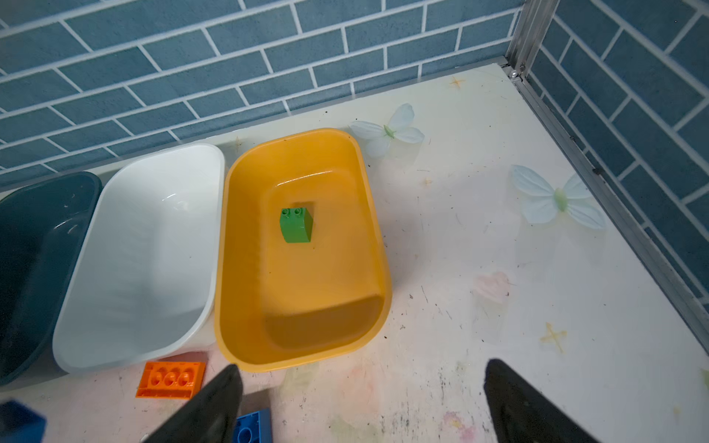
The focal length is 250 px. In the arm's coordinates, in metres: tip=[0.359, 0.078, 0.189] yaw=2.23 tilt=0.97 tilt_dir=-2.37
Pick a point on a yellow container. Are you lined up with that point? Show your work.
Yellow container: at (304, 297)
Going straight down, the gripper lands at: (387, 375)
Gap right in the picture ≈ -0.092 m
Gap up in the picture ≈ 0.076 m
Picture right, in the arm's axes = (cos(yaw), sin(yaw)) = (cos(2.23), sin(2.23)) = (-0.612, 0.790)
Picture up, in the arm's axes = (-sin(yaw), cos(yaw)) = (-0.790, -0.612)
Move = gap right · picture right + gap up · picture up = -0.092 · (-0.612, 0.790) + 0.076 · (-0.790, -0.612) = (-0.004, -0.119) m
New position = tip + move = (0.359, 0.078) + (-0.004, -0.119) = (0.355, -0.041) m
Length of the move = √((-0.004)² + (-0.119)²) = 0.119 m
Lined up (within 0.02 m)? 0.119 ≥ 0.02, so no
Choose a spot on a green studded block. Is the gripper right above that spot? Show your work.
Green studded block: at (296, 219)
Going straight down, the gripper lands at: (387, 375)
Gap right in the picture ≈ -0.098 m
Gap up in the picture ≈ 0.157 m
Picture right, in the arm's axes = (cos(yaw), sin(yaw)) = (cos(2.23), sin(2.23)) = (-0.612, 0.790)
Picture up, in the arm's axes = (-sin(yaw), cos(yaw)) = (-0.790, -0.612)
Move = gap right · picture right + gap up · picture up = -0.098 · (-0.612, 0.790) + 0.157 · (-0.790, -0.612) = (-0.064, -0.174) m
New position = tip + move = (0.359, 0.078) + (-0.064, -0.174) = (0.295, -0.096) m
Length of the move = √((-0.064)² + (-0.174)²) = 0.185 m
Lined up (within 0.02 m)? 0.185 ≥ 0.02, so no
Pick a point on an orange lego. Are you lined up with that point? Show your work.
Orange lego: at (171, 379)
Going straight down, the gripper lands at: (387, 375)
Gap right in the picture ≈ -0.229 m
Gap up in the picture ≈ -0.001 m
Picture right, in the arm's axes = (cos(yaw), sin(yaw)) = (cos(2.23), sin(2.23)) = (-0.612, 0.790)
Picture up, in the arm's axes = (-sin(yaw), cos(yaw)) = (-0.790, -0.612)
Move = gap right · picture right + gap up · picture up = -0.229 · (-0.612, 0.790) + (-0.001) · (-0.790, -0.612) = (0.141, -0.180) m
New position = tip + move = (0.359, 0.078) + (0.141, -0.180) = (0.500, -0.102) m
Length of the move = √(0.141² + (-0.180)²) = 0.229 m
Lined up (within 0.02 m)? 0.229 ≥ 0.02, so no
